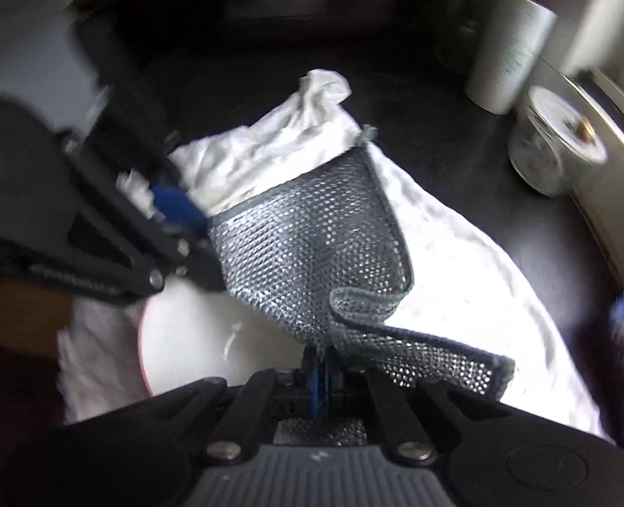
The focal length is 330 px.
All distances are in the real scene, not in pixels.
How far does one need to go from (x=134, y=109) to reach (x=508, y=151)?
13.96 inches

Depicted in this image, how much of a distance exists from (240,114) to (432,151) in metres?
0.195

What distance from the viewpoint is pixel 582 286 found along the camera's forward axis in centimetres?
22.6

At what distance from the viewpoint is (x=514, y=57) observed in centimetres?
27.9

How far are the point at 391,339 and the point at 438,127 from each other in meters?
0.297

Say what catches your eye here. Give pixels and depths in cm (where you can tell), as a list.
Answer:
- white towel [451,283]: 21.8 cm
- white paper roll [508,47]: 27.4 cm
- grey mesh scrubbing cloth [307,248]
- lidded glass jar [552,152]
- white bowl [198,340]

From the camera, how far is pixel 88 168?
81 millimetres

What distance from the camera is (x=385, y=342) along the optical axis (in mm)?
97

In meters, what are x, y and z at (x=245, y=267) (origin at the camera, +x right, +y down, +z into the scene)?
(-0.027, 0.005, 0.129)

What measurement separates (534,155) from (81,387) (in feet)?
1.434

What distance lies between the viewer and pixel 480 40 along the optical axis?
313 millimetres

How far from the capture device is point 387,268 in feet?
0.375

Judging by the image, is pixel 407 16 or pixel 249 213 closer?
pixel 249 213

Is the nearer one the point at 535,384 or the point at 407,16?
the point at 535,384

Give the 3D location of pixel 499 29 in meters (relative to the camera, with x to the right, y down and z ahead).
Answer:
(0.217, -0.271, 0.269)

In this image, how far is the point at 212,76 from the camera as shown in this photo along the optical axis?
1.136 feet

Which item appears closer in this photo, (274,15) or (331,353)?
(331,353)

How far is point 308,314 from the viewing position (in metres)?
0.123
